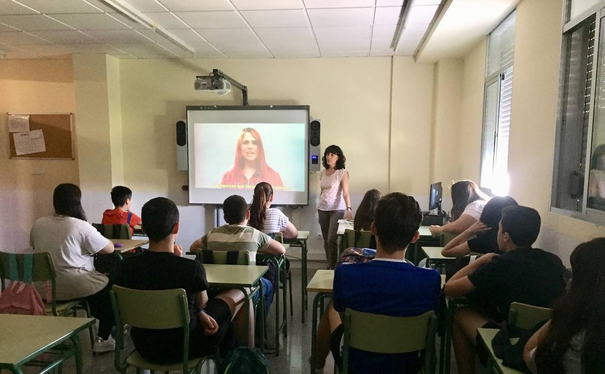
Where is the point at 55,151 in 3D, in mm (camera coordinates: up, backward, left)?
(517, -5320, 3631)

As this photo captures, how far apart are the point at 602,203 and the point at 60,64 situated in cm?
636

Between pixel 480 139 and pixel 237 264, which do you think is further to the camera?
pixel 480 139

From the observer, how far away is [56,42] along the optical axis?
448 cm

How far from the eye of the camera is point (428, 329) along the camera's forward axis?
56.6 inches

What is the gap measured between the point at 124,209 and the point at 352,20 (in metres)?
2.95

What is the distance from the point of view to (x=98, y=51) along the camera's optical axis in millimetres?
4910

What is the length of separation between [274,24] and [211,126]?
6.14 ft

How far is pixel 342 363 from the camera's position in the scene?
61.8 inches

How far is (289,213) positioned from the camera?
5.21 m

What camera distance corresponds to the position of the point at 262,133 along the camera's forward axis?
5.09 metres

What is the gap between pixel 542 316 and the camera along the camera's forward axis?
58.3 inches

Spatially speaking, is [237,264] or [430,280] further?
[237,264]

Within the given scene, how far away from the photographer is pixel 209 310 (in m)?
1.97

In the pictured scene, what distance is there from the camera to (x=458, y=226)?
2955 millimetres

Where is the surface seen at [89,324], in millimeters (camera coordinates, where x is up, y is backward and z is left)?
(-579, -1525, 896)

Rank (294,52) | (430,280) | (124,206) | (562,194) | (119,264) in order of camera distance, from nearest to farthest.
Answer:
(430,280) → (119,264) → (562,194) → (124,206) → (294,52)

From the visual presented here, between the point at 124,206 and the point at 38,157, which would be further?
the point at 38,157

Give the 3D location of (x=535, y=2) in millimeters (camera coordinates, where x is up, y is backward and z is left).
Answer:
(1371, -2689, -1734)

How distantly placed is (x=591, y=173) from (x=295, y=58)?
12.6ft

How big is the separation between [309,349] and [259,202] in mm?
1236

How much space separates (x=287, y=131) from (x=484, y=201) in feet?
9.15

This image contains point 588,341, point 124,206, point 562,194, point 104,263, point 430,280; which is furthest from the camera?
point 124,206
